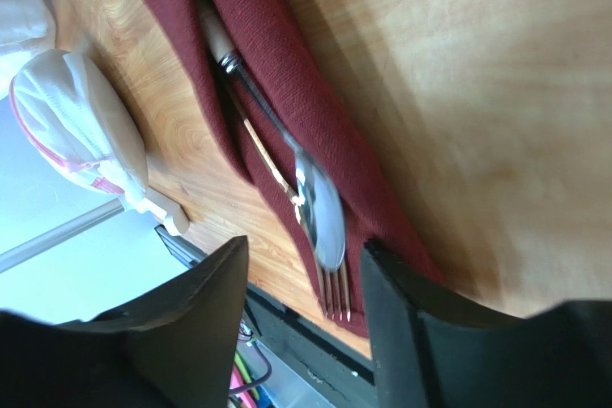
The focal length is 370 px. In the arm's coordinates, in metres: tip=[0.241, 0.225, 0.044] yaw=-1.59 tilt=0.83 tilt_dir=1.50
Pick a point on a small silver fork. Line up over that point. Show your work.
Small silver fork: pixel (334, 289)
Where the gripper would land: (318, 232)
Gap right in the picture ≈ 0.012 m
Gap up in the picture ≈ -0.034 m
Picture right, in the arm's axes = (cos(yaw), sin(yaw)) = (cos(-1.59), sin(-1.59)) = (-0.019, -1.000)
Picture up, in the arm's axes = (-sin(yaw), cos(yaw)) = (1.000, -0.019)
Move = gap right × picture right + gap up × picture up = 0.012 × (-0.019, -1.000) + (-0.034) × (1.000, -0.019) = (-0.034, -0.011) m
Target = tip + move = (0.241, 0.225) + (-0.034, -0.011) = (0.207, 0.214) m
Length of the move = √((-0.034)² + (-0.011)²) = 0.036 m
Already lined up (within 0.02 m)? 0.036 ≥ 0.02, so no
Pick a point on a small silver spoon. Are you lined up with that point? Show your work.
Small silver spoon: pixel (324, 217)
Where the gripper would land: (318, 232)
Gap right in the picture ≈ 0.003 m
Gap up in the picture ≈ 0.010 m
Picture right, in the arm's axes = (cos(yaw), sin(yaw)) = (cos(-1.59), sin(-1.59)) = (-0.019, -1.000)
Picture up, in the arm's axes = (-sin(yaw), cos(yaw)) = (1.000, -0.019)
Move = gap right × picture right + gap up × picture up = 0.003 × (-0.019, -1.000) + 0.010 × (1.000, -0.019) = (0.010, -0.003) m
Target = tip + move = (0.241, 0.225) + (0.010, -0.003) = (0.251, 0.222) m
Length of the move = √(0.010² + (-0.003)²) = 0.010 m
Lined up (within 0.02 m)? 0.010 < 0.02, so yes
